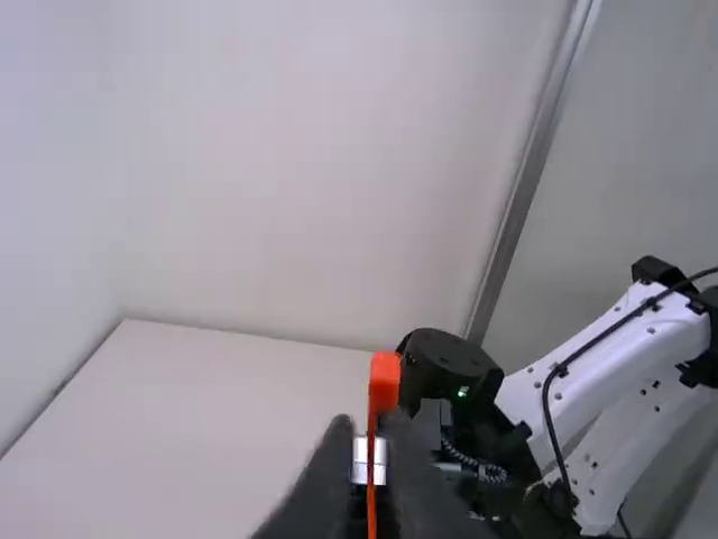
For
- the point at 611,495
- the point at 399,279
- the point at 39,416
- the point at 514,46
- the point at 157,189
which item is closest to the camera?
the point at 611,495

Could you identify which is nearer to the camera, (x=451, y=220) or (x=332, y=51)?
(x=332, y=51)

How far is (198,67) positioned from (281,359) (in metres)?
0.589

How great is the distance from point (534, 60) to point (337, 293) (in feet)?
1.988

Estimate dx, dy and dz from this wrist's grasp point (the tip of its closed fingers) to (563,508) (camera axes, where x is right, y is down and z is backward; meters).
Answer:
(0.206, 0.214, -0.365)

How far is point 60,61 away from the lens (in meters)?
0.634

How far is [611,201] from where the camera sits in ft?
2.986

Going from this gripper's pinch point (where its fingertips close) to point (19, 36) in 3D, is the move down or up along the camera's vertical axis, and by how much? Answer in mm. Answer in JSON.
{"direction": "up", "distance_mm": 334}

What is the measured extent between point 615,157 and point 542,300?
0.339m

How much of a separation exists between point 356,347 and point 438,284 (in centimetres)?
24.7

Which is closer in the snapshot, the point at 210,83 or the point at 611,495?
the point at 611,495

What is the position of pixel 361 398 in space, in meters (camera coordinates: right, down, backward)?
(-0.014, 0.250, -0.884)

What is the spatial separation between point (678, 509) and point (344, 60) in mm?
1507

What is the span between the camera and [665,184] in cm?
89.9

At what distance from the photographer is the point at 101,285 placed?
865mm

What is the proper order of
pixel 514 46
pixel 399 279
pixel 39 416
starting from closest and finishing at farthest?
pixel 39 416, pixel 514 46, pixel 399 279

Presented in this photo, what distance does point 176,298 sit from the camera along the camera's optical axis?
37.99 inches

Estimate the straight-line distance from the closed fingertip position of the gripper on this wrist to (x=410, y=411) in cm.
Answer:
21.7

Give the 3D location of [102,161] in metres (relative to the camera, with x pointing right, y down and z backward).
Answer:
(-0.486, -0.206, -0.793)

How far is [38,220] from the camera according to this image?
639 mm

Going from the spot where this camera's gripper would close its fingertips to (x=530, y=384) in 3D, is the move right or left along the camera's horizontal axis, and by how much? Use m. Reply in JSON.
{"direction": "right", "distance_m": 0.138}

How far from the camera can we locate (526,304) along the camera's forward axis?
101.5cm

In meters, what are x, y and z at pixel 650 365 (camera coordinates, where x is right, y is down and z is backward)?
(0.240, 0.078, -0.370)

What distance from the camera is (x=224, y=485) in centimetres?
63.6

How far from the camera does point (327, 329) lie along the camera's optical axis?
40.30 inches

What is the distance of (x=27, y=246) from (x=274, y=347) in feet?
1.638

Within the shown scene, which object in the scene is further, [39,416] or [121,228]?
[121,228]
